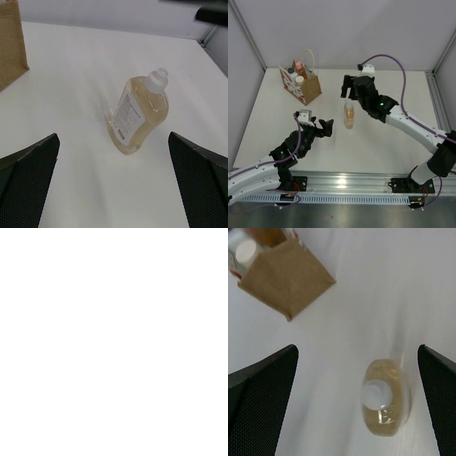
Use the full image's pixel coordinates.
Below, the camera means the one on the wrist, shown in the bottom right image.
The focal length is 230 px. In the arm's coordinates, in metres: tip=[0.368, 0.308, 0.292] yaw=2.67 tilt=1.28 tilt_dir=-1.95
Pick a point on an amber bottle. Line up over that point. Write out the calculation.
Amber bottle: pixel (384, 398)
Going straight down, the gripper lands at: (392, 375)
Gap right in the image ≈ -0.004 m
Gap up in the image ≈ -0.026 m
Image right, in the arm's axes = (cos(yaw), sin(yaw)) = (cos(2.67), sin(2.67)) = (-0.891, 0.454)
Image up, in the arm's axes = (-sin(yaw), cos(yaw)) = (-0.454, -0.891)
Move = gap right × image right + gap up × image up = -0.004 × (-0.891, 0.454) + (-0.026) × (-0.454, -0.891) = (0.015, 0.021) m
New position = tip + move = (0.368, 0.308) + (0.015, 0.021) = (0.383, 0.329) m
Distance to move = √(0.015² + 0.021²) = 0.026 m
Lined up before moving (within 0.02 m)? 0.026 ≥ 0.02, so no
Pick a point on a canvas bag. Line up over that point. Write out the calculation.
Canvas bag: pixel (285, 277)
Going straight down, the gripper lands at: (392, 375)
Gap right in the image ≈ -0.202 m
Gap up in the image ≈ 0.201 m
Image right, in the arm's axes = (cos(yaw), sin(yaw)) = (cos(2.67), sin(2.67)) = (-0.891, 0.454)
Image up, in the arm's axes = (-sin(yaw), cos(yaw)) = (-0.454, -0.891)
Move = gap right × image right + gap up × image up = -0.202 × (-0.891, 0.454) + 0.201 × (-0.454, -0.891) = (0.089, -0.271) m
New position = tip + move = (0.368, 0.308) + (0.089, -0.271) = (0.457, 0.037) m
Distance to move = √(0.089² + (-0.271)²) = 0.285 m
Lined up before moving (within 0.02 m)? 0.285 ≥ 0.02, so no
